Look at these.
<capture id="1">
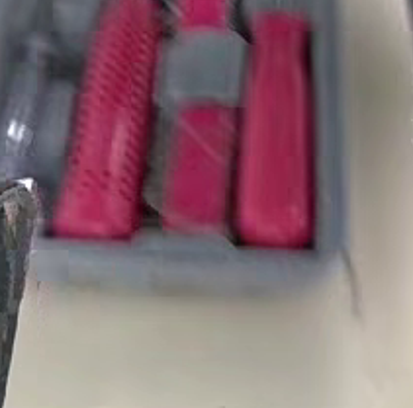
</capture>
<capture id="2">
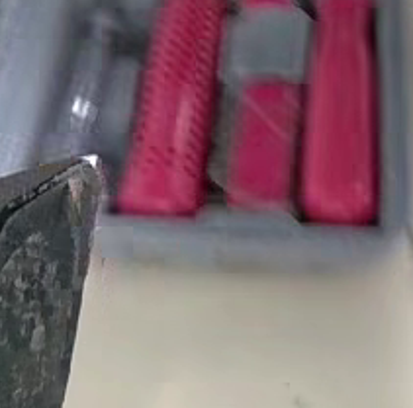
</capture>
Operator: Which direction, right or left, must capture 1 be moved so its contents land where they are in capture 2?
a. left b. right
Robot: b
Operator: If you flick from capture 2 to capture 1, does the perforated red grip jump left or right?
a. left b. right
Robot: a
